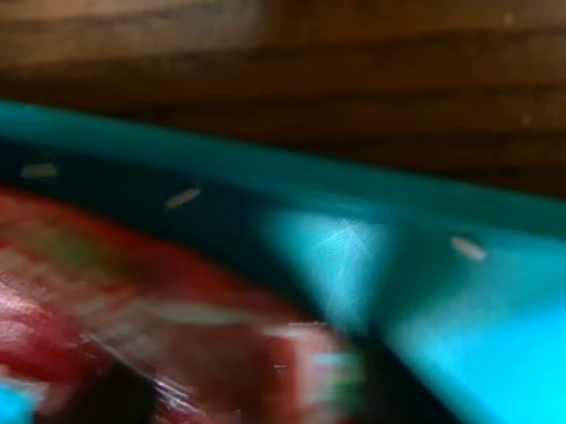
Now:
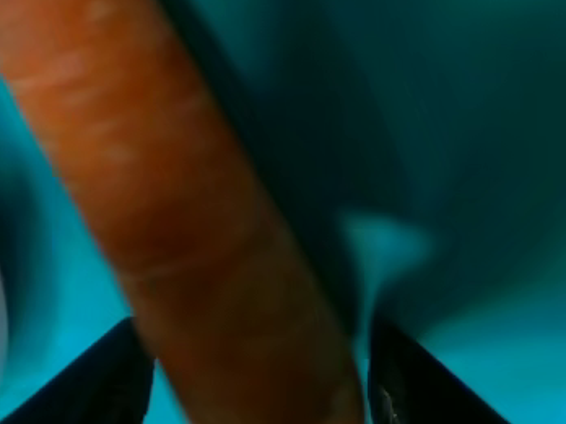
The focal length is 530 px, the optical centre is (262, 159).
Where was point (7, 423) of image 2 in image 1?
on the gripper
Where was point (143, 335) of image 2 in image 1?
on the gripper
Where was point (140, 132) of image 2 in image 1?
out of view
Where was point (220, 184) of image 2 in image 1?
out of view
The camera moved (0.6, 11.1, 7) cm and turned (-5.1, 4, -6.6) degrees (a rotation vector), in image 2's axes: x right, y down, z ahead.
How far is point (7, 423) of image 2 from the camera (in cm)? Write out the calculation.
In image 1: it moves with the camera, so can't triangulate
Depth ≈ 5.8 cm
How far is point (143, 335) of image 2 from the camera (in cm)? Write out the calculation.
In image 1: it moves with the camera, so can't triangulate
Depth ≈ 8.5 cm
